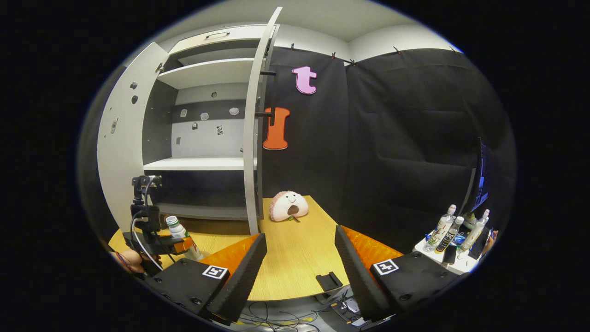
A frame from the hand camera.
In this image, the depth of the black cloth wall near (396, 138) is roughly 31.2 inches.
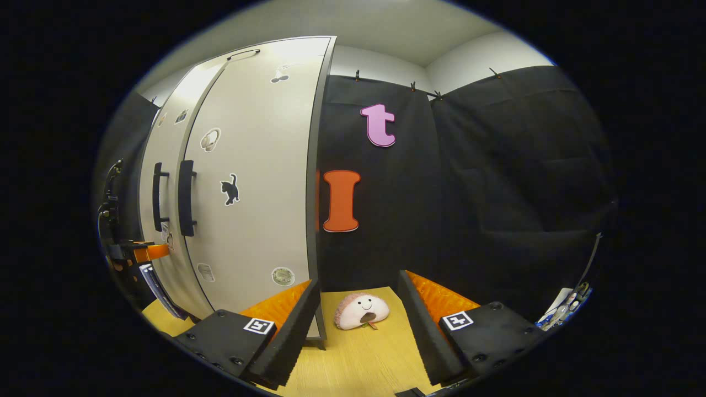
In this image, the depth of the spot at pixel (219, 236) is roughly 10.5 inches.
